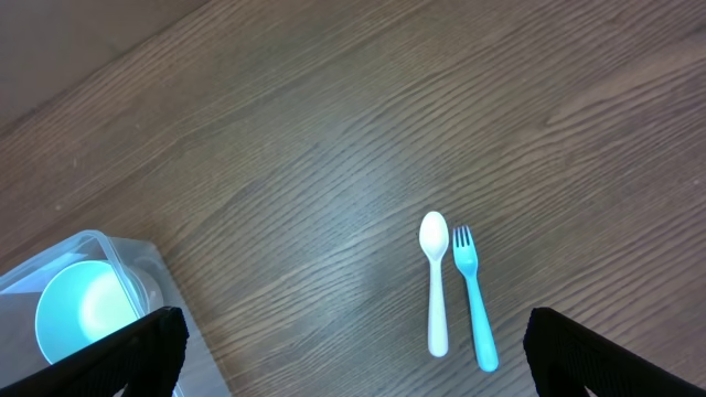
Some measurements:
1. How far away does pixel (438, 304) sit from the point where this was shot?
39.7 cm
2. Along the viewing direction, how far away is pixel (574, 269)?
39.5 cm
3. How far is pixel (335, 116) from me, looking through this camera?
44.7 cm
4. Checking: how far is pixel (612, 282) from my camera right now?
38.9 cm
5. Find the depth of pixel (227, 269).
43.8 cm
